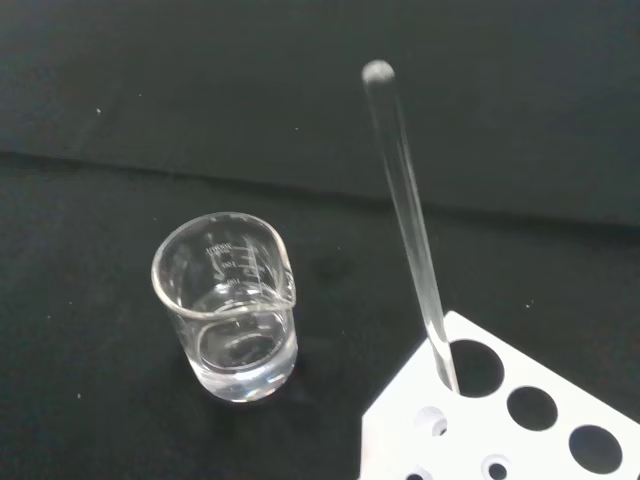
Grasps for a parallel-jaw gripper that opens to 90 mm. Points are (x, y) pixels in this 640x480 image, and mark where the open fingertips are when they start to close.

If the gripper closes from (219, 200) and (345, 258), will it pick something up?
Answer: No

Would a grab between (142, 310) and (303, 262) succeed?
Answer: Yes

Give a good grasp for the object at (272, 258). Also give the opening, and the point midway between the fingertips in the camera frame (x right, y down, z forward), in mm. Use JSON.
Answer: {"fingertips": [[143, 317], [307, 271]], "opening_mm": 90, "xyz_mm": [-51, 28, 329]}

